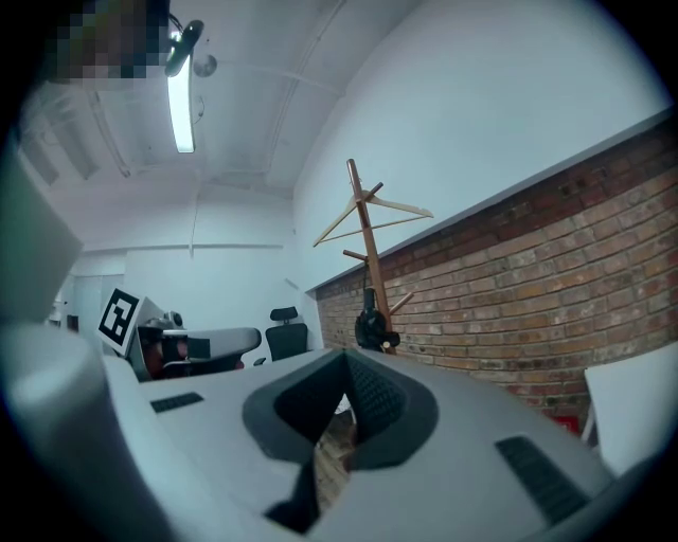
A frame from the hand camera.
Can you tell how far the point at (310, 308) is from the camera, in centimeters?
Approx. 212.9 cm

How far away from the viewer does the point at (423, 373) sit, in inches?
Approx. 2.5 in

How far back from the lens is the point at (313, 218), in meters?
Approx. 1.758 m

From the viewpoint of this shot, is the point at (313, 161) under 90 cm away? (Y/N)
N

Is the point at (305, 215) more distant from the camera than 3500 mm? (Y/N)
N

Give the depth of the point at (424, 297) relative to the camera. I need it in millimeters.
Approx. 795 mm

